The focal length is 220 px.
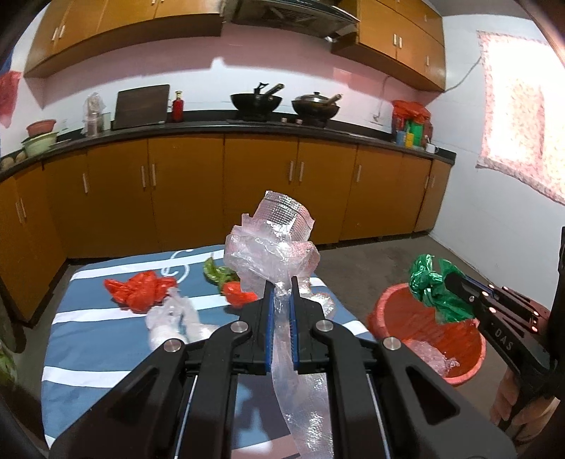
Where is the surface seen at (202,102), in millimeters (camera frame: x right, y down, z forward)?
(-558, -880, 1257)

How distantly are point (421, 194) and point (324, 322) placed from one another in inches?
71.79

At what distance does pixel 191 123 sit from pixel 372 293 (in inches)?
53.29

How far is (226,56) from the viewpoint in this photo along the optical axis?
3.745 ft

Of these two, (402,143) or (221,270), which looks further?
(402,143)

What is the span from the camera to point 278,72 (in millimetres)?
1297

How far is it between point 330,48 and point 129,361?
6.763 feet

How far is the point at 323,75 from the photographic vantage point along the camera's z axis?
1386 millimetres

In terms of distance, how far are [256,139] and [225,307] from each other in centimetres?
86.0

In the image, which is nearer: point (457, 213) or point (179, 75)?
point (179, 75)

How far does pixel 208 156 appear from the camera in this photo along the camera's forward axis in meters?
0.954

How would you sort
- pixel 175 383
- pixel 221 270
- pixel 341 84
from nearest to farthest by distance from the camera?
pixel 175 383 < pixel 221 270 < pixel 341 84

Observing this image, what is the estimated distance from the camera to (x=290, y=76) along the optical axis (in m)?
1.336

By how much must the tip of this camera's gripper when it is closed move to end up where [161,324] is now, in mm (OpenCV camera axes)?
(-160, 91, 106)

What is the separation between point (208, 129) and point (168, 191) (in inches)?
14.09

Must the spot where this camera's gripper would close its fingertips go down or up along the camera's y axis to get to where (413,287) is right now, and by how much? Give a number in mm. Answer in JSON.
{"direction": "down", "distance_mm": 31}

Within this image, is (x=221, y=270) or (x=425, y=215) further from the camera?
(x=425, y=215)

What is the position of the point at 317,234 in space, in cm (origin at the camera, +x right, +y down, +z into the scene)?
(22.0, 3.1, 136.1)

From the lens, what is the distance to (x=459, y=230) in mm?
1466

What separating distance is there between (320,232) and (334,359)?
4.337ft

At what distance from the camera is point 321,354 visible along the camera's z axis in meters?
0.066

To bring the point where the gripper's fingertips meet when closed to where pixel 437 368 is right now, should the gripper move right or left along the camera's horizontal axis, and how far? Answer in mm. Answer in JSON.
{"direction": "right", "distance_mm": 265}

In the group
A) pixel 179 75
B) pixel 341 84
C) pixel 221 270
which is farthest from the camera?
pixel 341 84

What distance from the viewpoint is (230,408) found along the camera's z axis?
4.5 centimetres

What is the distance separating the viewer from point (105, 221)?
0.900 m

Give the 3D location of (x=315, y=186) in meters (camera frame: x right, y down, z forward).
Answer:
(0.188, -0.239, 1.200)

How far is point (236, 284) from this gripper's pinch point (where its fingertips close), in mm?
198
